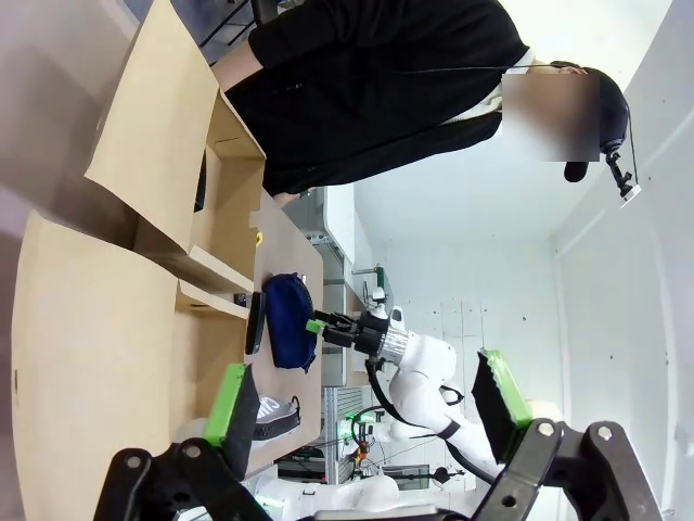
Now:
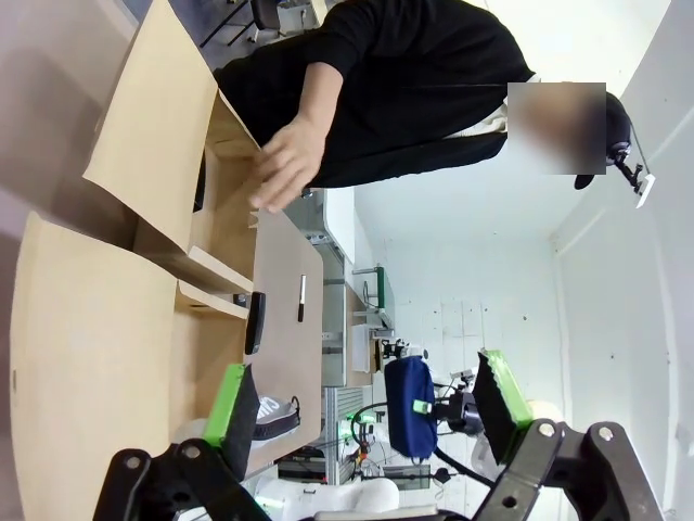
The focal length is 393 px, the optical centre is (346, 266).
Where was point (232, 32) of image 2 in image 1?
[232, 31]
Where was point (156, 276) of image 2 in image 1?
[157, 275]
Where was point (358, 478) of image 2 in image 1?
[357, 477]
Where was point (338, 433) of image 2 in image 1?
[338, 433]
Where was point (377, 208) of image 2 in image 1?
[377, 209]
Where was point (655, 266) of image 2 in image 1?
[655, 267]
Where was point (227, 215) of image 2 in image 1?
[227, 215]
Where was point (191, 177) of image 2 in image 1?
[192, 176]
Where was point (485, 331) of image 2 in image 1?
[484, 331]
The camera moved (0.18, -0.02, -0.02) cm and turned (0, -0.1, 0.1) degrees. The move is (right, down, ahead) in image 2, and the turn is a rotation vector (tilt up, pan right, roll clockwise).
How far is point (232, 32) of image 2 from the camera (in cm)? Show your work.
Same point in image 1: (232, 31)
Lens distortion: too large to triangulate
Estimated depth ≈ 218.6 cm
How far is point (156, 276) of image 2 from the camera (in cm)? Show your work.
Same point in image 1: (157, 275)
Lens distortion: too large to triangulate
Estimated depth ≈ 35.1 cm
